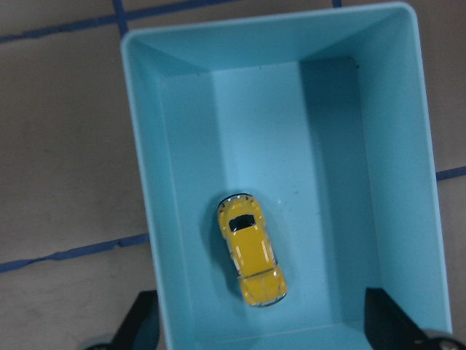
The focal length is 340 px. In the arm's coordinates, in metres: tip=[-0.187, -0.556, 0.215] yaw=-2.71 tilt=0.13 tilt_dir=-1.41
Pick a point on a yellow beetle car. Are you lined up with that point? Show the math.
Yellow beetle car: at (251, 248)
Going straight down, the gripper lands at: (241, 240)
Error right in the image ≈ 0.010 m
Error up in the image ≈ -0.007 m
Image right, in the arm's axes = (cos(yaw), sin(yaw)) = (cos(-2.71), sin(-2.71)) = (-0.908, -0.418)
Image up, in the arm's axes = (-sin(yaw), cos(yaw)) = (0.418, -0.908)
Move = error right × image right + error up × image up = 0.010 × (-0.908, -0.418) + (-0.007) × (0.418, -0.908) = (-0.012, 0.002) m
Target = tip + move = (-0.187, -0.556) + (-0.012, 0.002) = (-0.199, -0.554) m
Length of the move = √((-0.012)² + 0.002²) = 0.012 m
Lined up (within 0.02 m)? 0.012 < 0.02, so yes
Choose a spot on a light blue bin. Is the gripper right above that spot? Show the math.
Light blue bin: at (140, 146)
Going straight down, the gripper lands at: (241, 240)
Error right in the image ≈ -0.083 m
Error up in the image ≈ 0.088 m
Image right, in the arm's axes = (cos(yaw), sin(yaw)) = (cos(-2.71), sin(-2.71)) = (-0.908, -0.418)
Image up, in the arm's axes = (-sin(yaw), cos(yaw)) = (0.418, -0.908)
Move = error right × image right + error up × image up = -0.083 × (-0.908, -0.418) + 0.088 × (0.418, -0.908) = (0.112, -0.045) m
Target = tip + move = (-0.187, -0.556) + (0.112, -0.045) = (-0.075, -0.601) m
Length of the move = √(0.112² + (-0.045)²) = 0.121 m
Lined up (within 0.02 m)? 0.121 ≥ 0.02, so no
